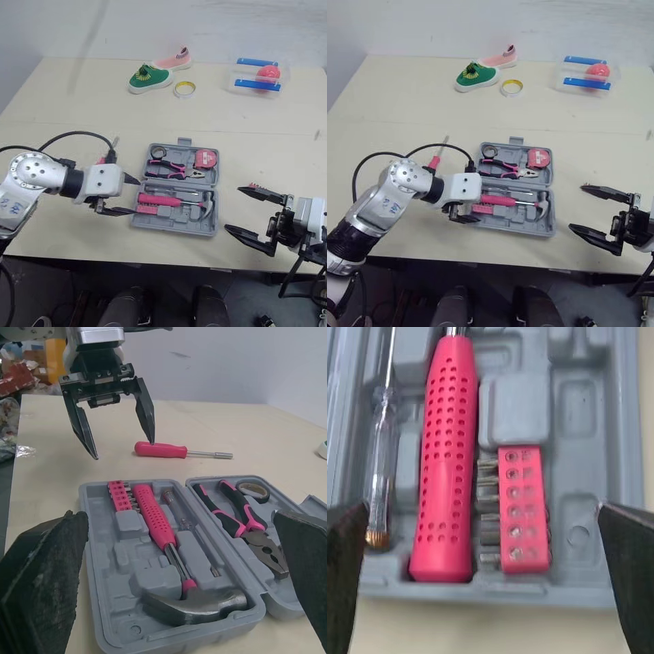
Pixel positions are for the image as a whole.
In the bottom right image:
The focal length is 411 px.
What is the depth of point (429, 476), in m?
0.160
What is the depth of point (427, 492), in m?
0.159
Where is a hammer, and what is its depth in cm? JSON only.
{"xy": [446, 451], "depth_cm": 15.9}
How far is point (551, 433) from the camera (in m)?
0.158
